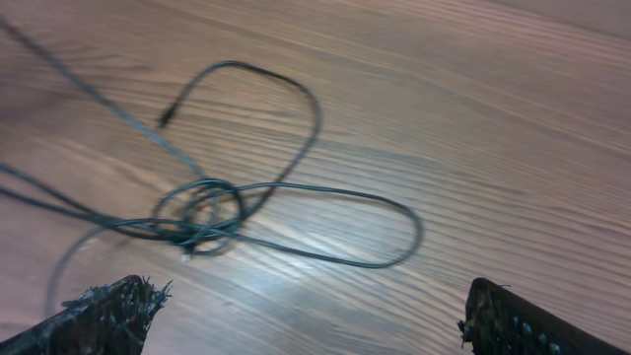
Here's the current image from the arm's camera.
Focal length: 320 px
**How far does the spot at pixel (401, 89) lie from the point of view of this shot? I need it in inches. A rough figure will do.**
15 inches

**Now find how far the spot at pixel (15, 227) is from the spot at pixel (221, 44). I need it in inches. A rough figure will do.**
12 inches

**Which is further off, the spot at pixel (221, 44) or the spot at pixel (35, 276)?**
the spot at pixel (221, 44)

**Give an estimate of the distance between the spot at pixel (35, 276) and the spot at pixel (268, 86). I need it in inches. A rough figure will do.**
12 inches

**Please compare the spot at pixel (135, 34) and the spot at pixel (15, 227) and say which is nearer to the camera.**
the spot at pixel (15, 227)

